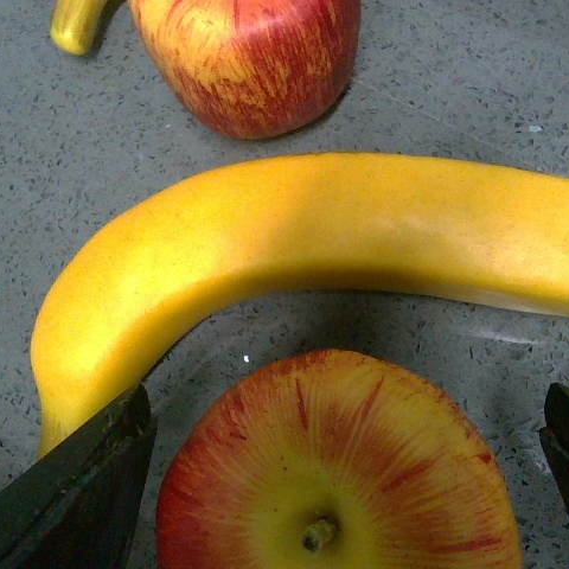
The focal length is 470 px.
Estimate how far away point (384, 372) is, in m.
0.082
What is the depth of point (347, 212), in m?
0.122
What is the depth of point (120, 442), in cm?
7.7
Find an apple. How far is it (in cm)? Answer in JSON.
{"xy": [332, 473], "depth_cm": 7.5}
